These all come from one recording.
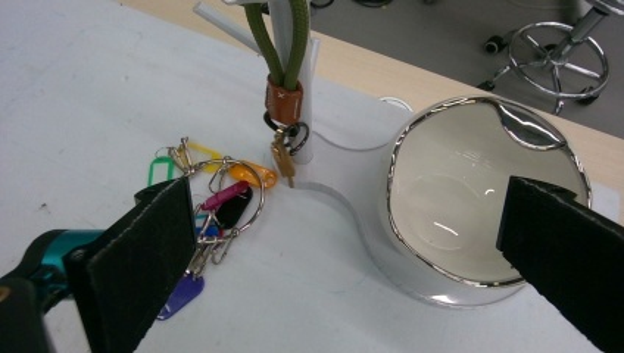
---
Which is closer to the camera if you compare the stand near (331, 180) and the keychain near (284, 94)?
keychain

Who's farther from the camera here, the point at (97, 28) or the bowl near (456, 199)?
point at (97, 28)

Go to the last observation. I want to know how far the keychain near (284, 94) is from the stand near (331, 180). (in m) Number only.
0.13

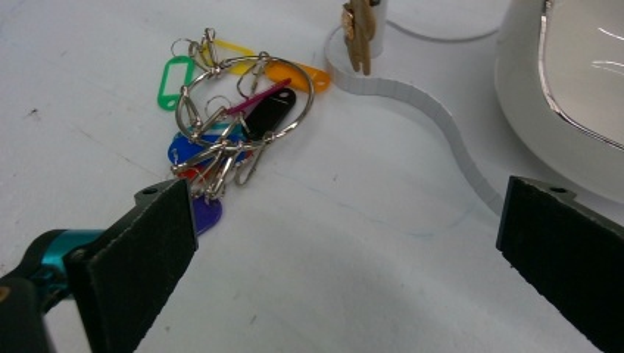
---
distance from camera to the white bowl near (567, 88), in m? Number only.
0.17

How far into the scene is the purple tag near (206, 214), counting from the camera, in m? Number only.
0.18

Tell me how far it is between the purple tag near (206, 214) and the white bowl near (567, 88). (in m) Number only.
0.21

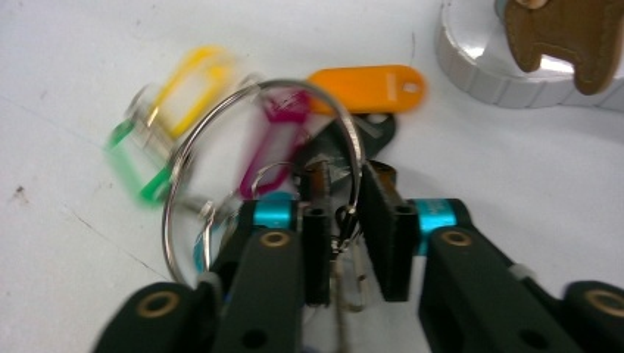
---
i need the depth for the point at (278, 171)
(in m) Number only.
0.11

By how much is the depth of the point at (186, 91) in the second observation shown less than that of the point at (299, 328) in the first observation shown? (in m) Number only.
0.04

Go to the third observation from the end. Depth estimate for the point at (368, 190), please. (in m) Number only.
0.29

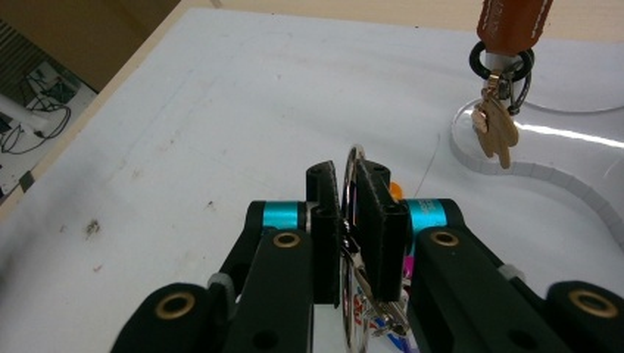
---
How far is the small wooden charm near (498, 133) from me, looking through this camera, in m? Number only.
0.18

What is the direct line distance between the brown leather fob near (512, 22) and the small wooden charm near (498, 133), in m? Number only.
0.07

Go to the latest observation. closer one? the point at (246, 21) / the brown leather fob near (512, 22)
brown leather fob near (512, 22)

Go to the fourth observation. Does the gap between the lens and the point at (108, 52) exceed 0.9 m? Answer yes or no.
Yes.

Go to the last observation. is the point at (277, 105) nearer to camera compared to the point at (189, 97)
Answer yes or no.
Yes.

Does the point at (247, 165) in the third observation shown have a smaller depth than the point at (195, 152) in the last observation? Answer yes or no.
Yes.

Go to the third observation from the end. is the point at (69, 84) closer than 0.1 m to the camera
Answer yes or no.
No.

